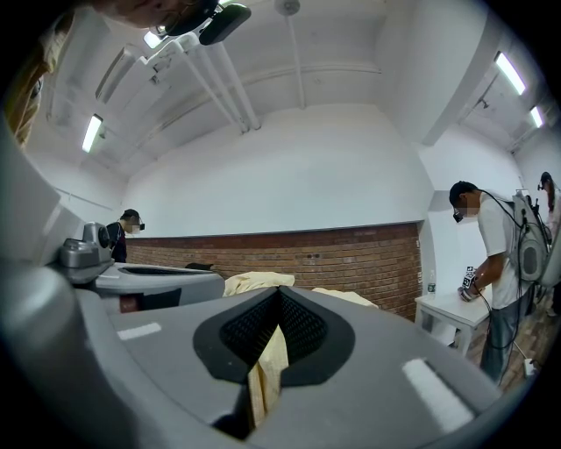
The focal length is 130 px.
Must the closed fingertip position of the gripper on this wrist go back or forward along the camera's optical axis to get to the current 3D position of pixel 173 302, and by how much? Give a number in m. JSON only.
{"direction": "back", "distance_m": 0.041}

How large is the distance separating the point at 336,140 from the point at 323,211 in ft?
2.73

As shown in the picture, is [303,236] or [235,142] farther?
[235,142]

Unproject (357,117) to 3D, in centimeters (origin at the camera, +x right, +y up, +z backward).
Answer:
(96.4, 130.1, -126.2)

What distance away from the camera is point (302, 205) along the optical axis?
1.16 metres

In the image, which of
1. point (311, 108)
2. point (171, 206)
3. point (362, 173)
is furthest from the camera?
point (171, 206)

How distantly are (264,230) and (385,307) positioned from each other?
53.54 inches

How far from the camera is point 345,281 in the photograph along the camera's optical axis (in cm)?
105.6

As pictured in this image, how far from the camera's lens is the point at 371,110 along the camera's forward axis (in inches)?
49.07

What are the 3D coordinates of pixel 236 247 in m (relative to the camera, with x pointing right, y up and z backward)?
(-0.470, -0.288, -1.355)

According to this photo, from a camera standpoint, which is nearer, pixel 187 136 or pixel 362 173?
pixel 362 173

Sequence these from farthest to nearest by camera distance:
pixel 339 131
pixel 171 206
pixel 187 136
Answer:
pixel 187 136, pixel 171 206, pixel 339 131

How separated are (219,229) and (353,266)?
134.4 cm

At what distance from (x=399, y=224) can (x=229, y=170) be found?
1.92m

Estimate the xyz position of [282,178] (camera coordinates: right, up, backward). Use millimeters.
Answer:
(24, 416, -1260)

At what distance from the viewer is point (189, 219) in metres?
1.41

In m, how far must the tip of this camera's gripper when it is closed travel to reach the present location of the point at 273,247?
1.19

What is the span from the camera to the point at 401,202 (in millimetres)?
961

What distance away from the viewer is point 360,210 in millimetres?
1038

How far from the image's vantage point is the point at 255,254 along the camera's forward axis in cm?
129.2

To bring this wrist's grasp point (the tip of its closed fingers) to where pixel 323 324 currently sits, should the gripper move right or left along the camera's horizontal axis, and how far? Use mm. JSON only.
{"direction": "right", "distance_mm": 31}

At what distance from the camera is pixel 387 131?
113.3cm

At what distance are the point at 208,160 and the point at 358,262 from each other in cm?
212.8

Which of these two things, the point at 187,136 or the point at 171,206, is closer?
the point at 171,206

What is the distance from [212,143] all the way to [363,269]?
243.1 cm

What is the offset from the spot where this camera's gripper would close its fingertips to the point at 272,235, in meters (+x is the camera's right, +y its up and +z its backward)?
(-0.073, -0.092, -1.191)

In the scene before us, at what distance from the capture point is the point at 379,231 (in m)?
1.08
